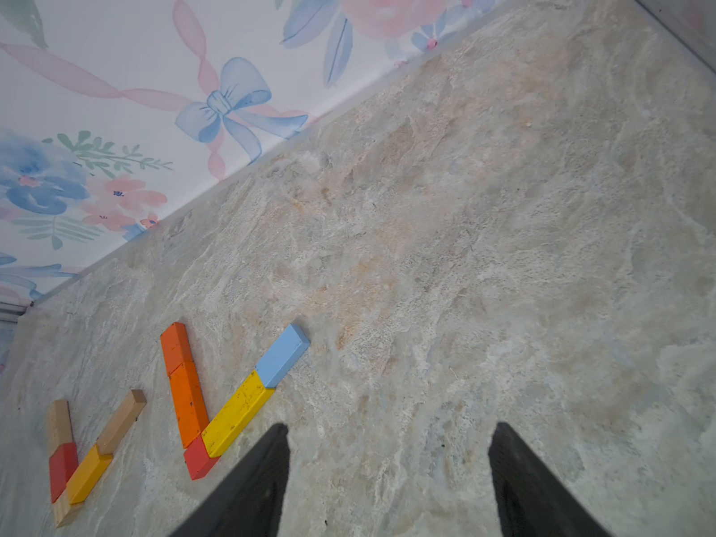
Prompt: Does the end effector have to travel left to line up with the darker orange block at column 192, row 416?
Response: Yes

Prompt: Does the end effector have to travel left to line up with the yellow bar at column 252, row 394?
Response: Yes

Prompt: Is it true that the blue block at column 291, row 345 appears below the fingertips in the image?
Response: No.

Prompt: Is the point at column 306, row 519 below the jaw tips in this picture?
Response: Yes.

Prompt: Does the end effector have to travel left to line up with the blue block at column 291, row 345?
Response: Yes

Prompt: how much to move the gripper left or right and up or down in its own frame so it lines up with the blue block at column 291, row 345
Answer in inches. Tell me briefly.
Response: You'd move 4.4 inches left and 4.9 inches down.

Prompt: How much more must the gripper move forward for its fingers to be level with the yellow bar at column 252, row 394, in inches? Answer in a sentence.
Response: Depth-wise, along the approach, the yellow bar at column 252, row 394 lies in front of the fingers by 6.6 inches.

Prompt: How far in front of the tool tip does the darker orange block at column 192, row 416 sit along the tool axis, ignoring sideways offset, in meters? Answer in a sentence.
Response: For the fingertips to be even with the darker orange block at column 192, row 416, the arm must advance 0.171 meters.

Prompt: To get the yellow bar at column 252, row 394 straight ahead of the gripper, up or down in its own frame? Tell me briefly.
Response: Shift down.

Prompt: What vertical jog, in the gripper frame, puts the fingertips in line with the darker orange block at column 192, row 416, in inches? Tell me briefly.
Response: It's 8.1 inches down.

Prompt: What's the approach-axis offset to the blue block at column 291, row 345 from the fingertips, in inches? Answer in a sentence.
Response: In the gripper's forward direction, the gap from the tips to the blue block at column 291, row 345 measures 7.5 inches.

